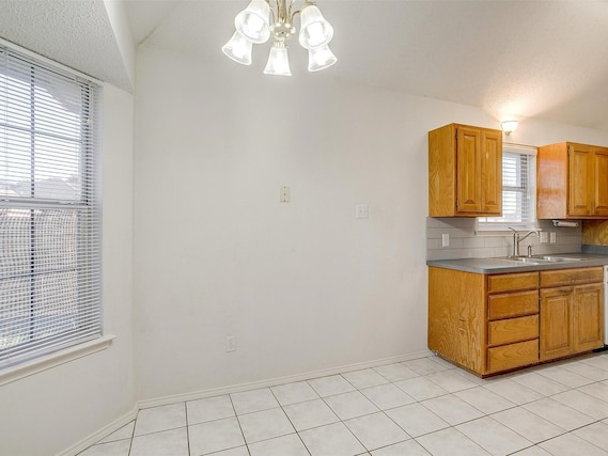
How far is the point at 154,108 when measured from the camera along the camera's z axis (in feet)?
7.16

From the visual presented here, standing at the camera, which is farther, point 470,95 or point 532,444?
point 470,95

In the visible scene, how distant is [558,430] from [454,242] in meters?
1.59

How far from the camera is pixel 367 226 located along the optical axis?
283 cm

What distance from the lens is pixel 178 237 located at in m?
2.25

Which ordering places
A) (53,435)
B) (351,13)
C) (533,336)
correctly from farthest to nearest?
(533,336) > (351,13) > (53,435)

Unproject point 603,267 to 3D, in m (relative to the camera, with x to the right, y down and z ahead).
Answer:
(2.77, 0.37, 3.14)

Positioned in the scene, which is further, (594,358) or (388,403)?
(594,358)

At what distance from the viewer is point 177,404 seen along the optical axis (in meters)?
2.24

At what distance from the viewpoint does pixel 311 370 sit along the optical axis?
2.65 metres

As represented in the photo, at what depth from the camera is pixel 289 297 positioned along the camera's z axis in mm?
2571

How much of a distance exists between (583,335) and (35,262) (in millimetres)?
4146

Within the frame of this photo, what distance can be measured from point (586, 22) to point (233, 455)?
3799mm

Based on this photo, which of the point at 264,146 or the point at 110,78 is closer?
the point at 110,78

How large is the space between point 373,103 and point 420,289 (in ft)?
5.57

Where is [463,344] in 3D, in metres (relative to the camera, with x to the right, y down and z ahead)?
(1.29, 0.94, 2.73)

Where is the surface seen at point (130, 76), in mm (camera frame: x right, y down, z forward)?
(-1019, -892, 1961)

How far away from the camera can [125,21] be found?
1.78m

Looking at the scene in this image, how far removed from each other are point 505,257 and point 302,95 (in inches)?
101

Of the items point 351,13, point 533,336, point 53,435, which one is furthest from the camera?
point 533,336

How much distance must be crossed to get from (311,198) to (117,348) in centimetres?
164

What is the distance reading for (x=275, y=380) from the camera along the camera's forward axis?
2523 millimetres

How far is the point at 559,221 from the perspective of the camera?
3.78 m
